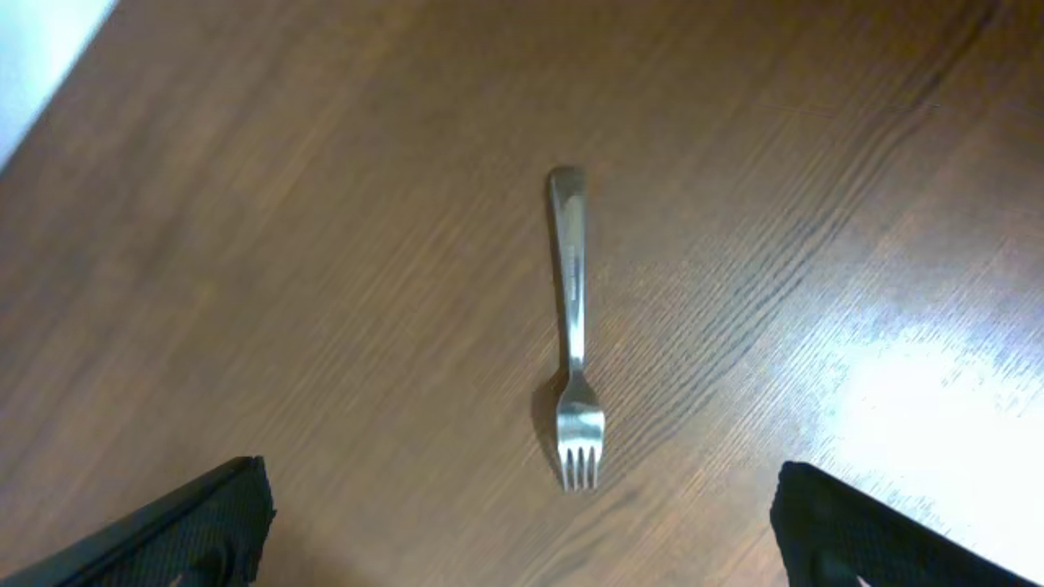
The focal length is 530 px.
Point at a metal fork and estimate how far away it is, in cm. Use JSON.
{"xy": [578, 414], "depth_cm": 30.3}
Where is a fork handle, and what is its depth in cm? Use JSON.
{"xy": [566, 180], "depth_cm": 30.4}
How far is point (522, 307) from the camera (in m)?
0.308
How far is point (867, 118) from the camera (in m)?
0.302
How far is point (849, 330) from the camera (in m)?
0.306
